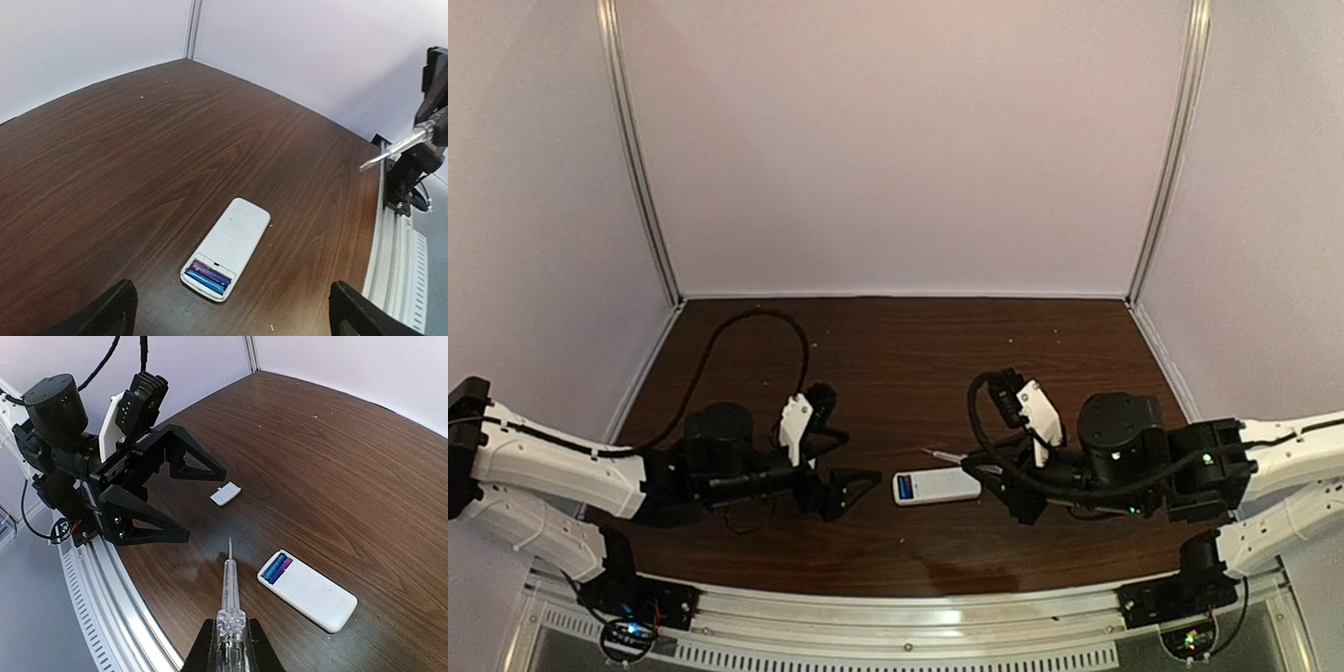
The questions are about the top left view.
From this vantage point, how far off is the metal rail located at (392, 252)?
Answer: Approximately 30.3 cm.
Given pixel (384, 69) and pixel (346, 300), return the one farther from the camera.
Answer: Pixel (384, 69).
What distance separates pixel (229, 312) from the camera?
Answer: Approximately 21.2 cm.
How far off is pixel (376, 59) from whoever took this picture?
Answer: Approximately 49.8 cm.
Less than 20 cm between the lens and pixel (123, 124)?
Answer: No.
